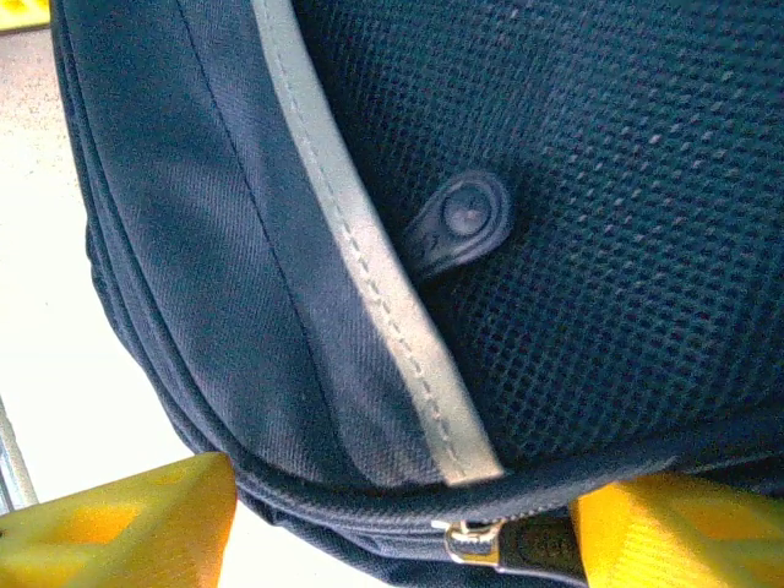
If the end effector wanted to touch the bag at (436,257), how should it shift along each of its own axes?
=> 6 millimeters right, then 41 millimeters up, then 11 millimeters forward
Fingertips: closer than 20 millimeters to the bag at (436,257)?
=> No
